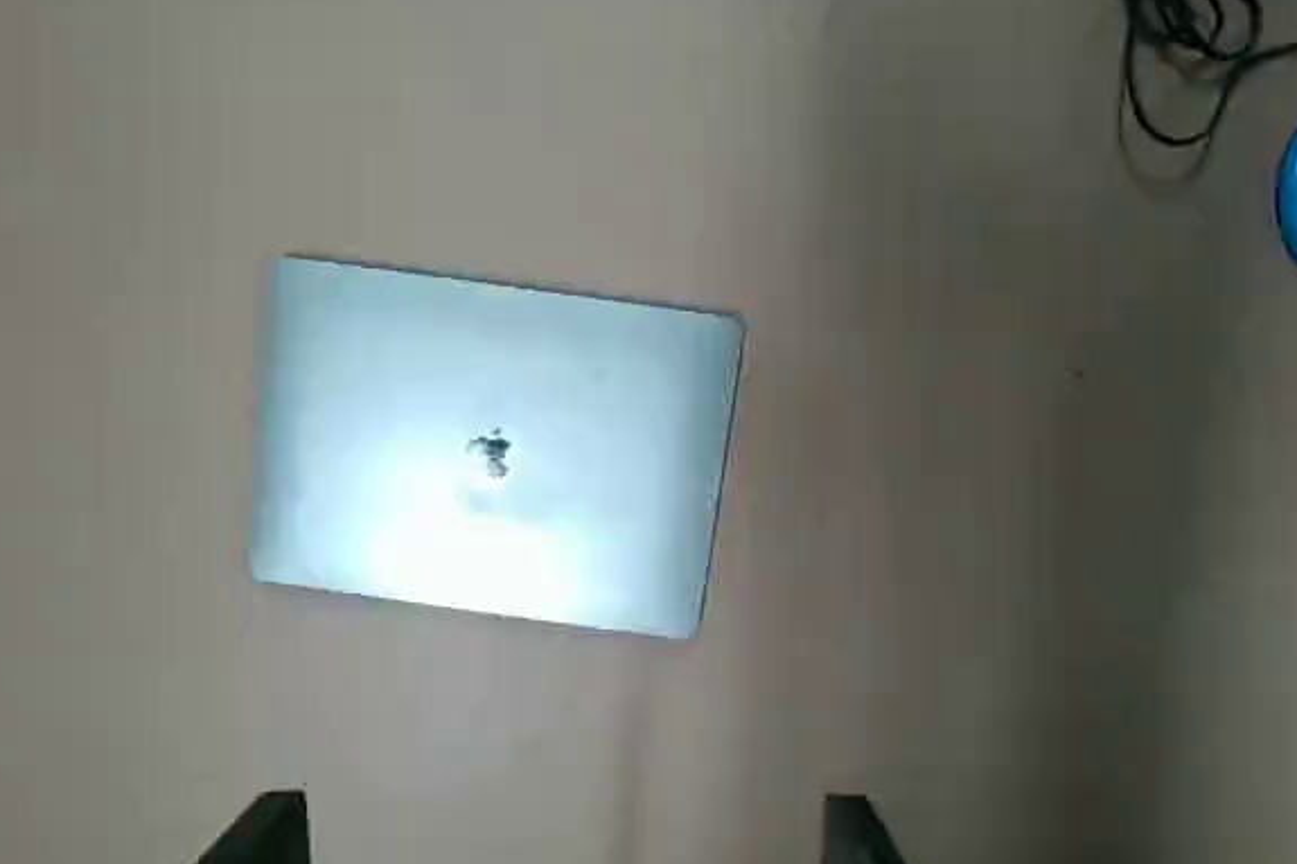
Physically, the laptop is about 12.1 in in length.
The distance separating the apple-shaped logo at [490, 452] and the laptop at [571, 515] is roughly 2.7 in.
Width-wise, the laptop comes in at 8.5 in.
